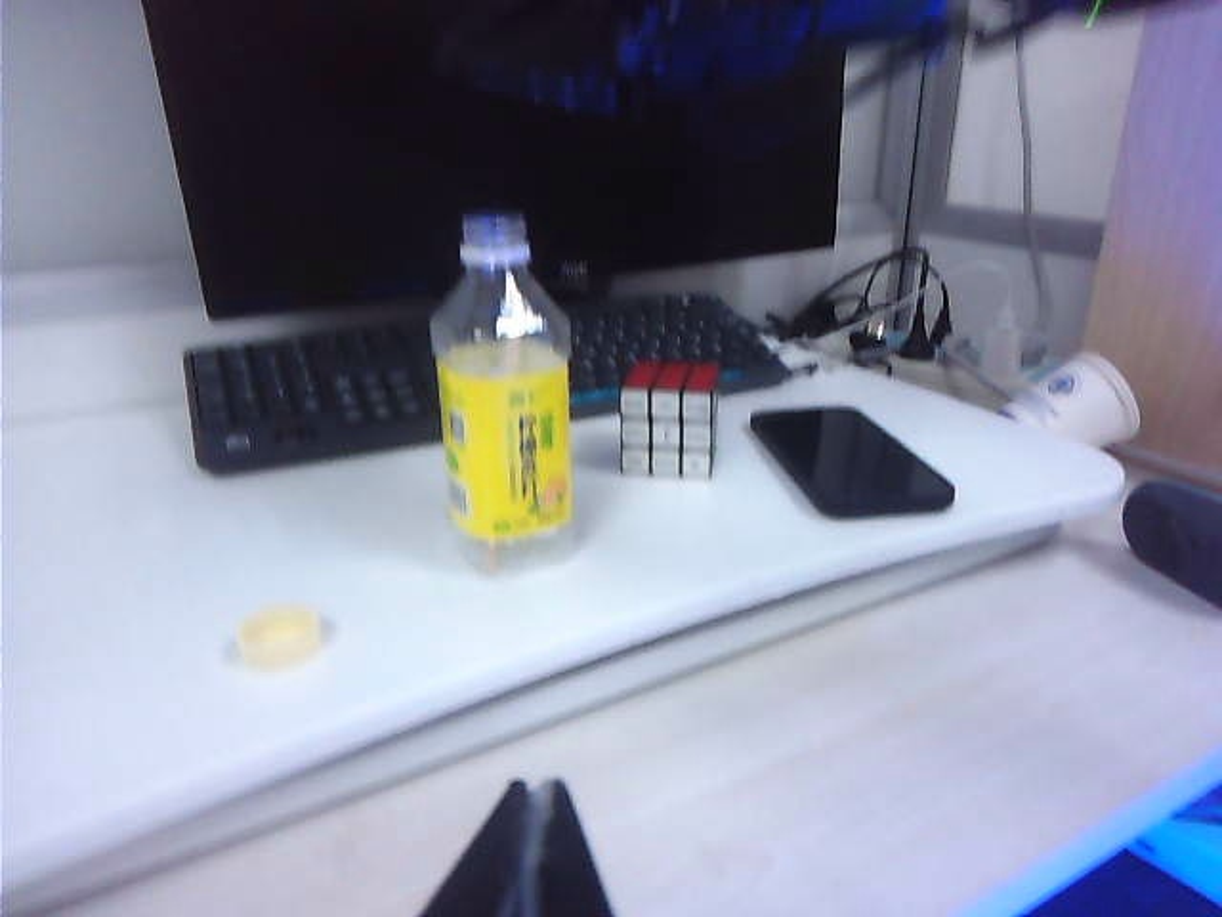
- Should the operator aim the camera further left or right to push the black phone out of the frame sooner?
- left
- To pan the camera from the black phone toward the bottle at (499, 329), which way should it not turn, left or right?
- right
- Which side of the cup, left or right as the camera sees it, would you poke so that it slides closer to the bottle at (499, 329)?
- right
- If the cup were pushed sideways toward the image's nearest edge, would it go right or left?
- right
